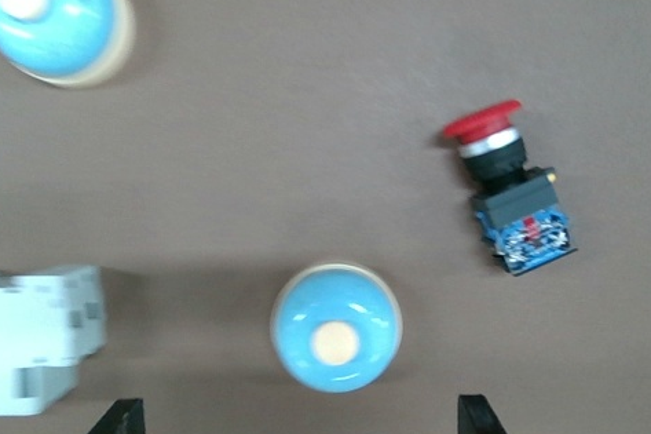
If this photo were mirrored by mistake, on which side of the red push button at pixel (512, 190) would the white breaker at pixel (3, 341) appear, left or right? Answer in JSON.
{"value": "right"}
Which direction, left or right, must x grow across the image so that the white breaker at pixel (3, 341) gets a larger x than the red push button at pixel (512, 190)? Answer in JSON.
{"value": "left"}
